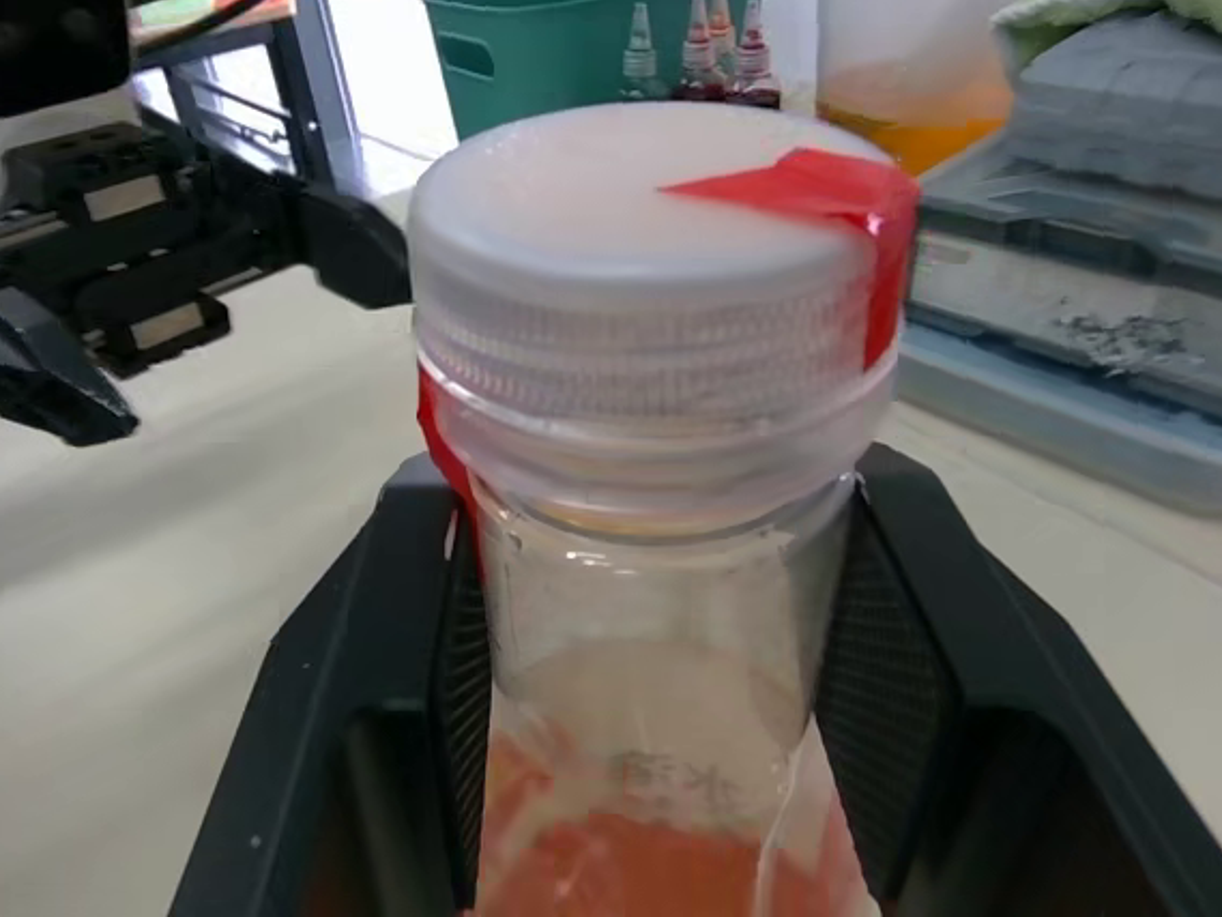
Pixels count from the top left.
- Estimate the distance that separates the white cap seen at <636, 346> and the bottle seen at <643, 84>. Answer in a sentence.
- As the crow flies, the white cap seen at <636, 346> to the bottle seen at <643, 84> is 57.1 centimeters.
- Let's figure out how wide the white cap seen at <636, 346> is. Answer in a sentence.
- In reality, the white cap seen at <636, 346> is 3.3 centimeters wide.
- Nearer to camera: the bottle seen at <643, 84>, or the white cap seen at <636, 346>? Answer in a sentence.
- Weighing the bottle seen at <643, 84> against the white cap seen at <636, 346> for camera distance, the nearer is the white cap.
